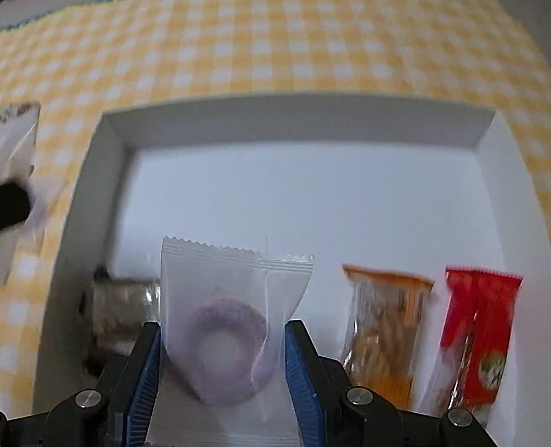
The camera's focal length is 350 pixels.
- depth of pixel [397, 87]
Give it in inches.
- ~13 inches
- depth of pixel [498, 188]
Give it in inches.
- ~10 inches
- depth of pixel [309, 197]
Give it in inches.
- ~10 inches
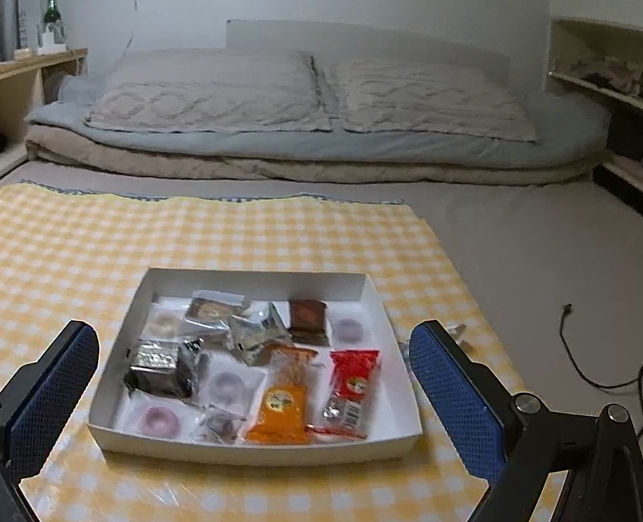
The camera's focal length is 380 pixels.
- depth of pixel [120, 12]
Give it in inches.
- ~44 inches
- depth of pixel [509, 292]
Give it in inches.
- ~26 inches
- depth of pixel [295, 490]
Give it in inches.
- ~13 inches
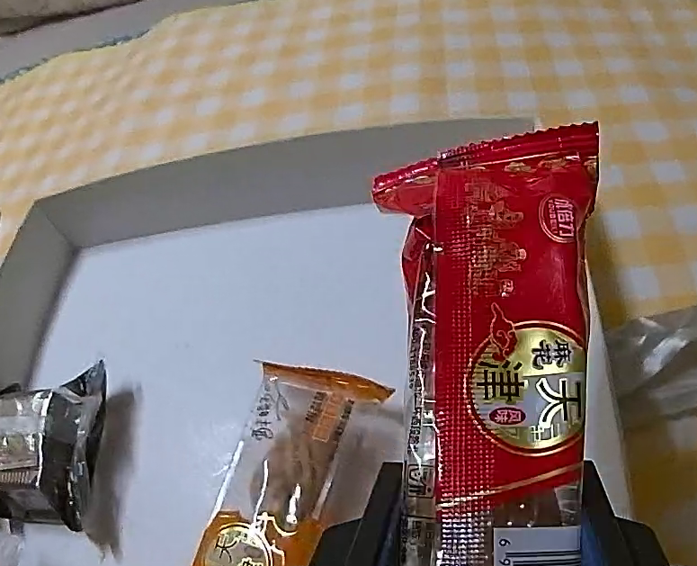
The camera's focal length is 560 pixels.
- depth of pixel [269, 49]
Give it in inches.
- ~19 inches
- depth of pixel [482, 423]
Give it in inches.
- ~4 inches
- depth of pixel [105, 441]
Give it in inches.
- ~11 inches
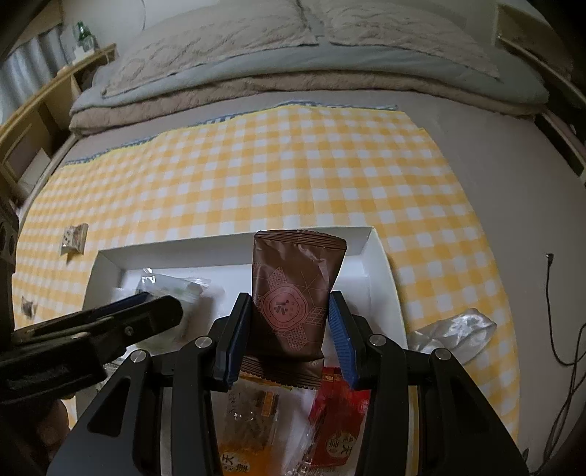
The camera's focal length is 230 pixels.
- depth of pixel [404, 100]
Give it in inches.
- ~19 inches
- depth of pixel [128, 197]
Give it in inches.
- ~13 inches
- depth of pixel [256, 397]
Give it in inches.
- ~6 inches
